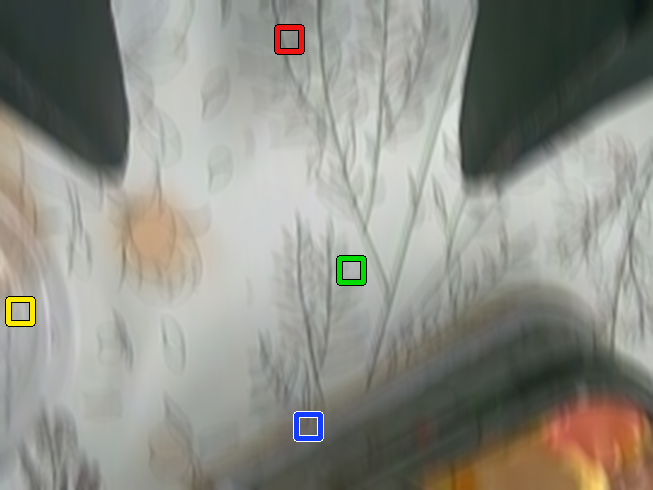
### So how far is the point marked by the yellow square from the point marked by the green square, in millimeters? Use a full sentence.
Taking depth into account, the point marked by the yellow square and the point marked by the green square are 73 millimetres apart.

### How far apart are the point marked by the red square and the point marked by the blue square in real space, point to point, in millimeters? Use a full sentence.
The direct distance between the point marked by the red square and the point marked by the blue square works out to 81 millimetres.

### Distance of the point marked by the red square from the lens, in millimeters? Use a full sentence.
The image puts the point marked by the red square at a depth of 190 millimetres.

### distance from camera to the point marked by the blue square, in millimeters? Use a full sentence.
The distance between the lens and the point marked by the blue square is 201 millimetres.

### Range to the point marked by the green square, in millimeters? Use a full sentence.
From the lens, the point marked by the green square is about 199 millimetres away.

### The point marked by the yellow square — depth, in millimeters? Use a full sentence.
The z-distance from the camera to the point marked by the yellow square is 202 millimetres.

